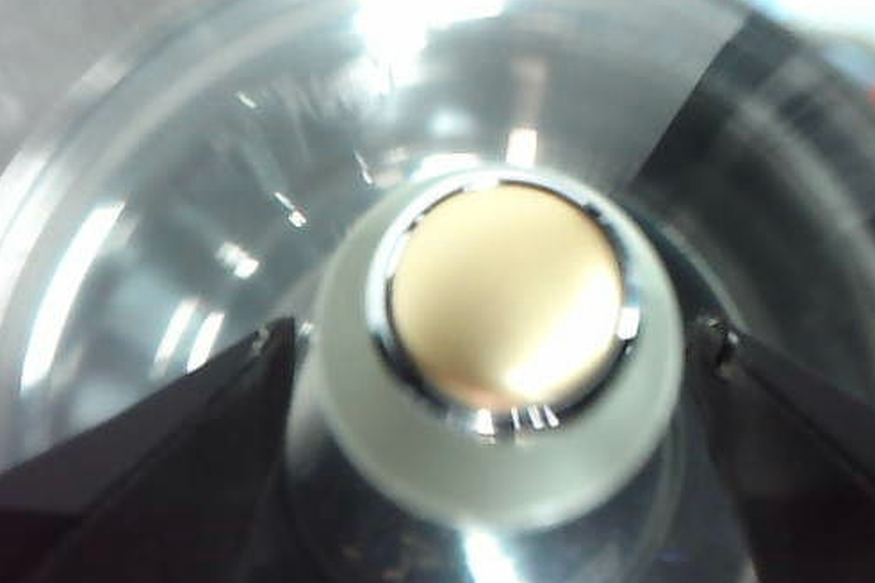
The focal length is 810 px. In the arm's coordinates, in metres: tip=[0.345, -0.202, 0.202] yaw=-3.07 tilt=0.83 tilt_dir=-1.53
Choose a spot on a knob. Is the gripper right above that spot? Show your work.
Knob: at (508, 320)
Spot straight below the gripper: (494, 341)
Gap right in the image ≈ 0.002 m
Gap up in the image ≈ 0.003 m
Image right, in the arm's axes = (cos(yaw), sin(yaw)) = (cos(-3.07), sin(-3.07)) = (-0.997, -0.072)
Image up, in the arm's axes = (-sin(yaw), cos(yaw)) = (0.072, -0.997)
Move = gap right × image right + gap up × image up = 0.002 × (-0.997, -0.072) + 0.003 × (0.072, -0.997) = (-0.002, -0.003) m
Goal = tip + move = (0.345, -0.202) + (-0.002, -0.003) = (0.343, -0.205) m
Distance to move = √((-0.002)² + (-0.003)²) = 0.004 m
Lined up (within 0.02 m)? 0.004 < 0.02, so yes
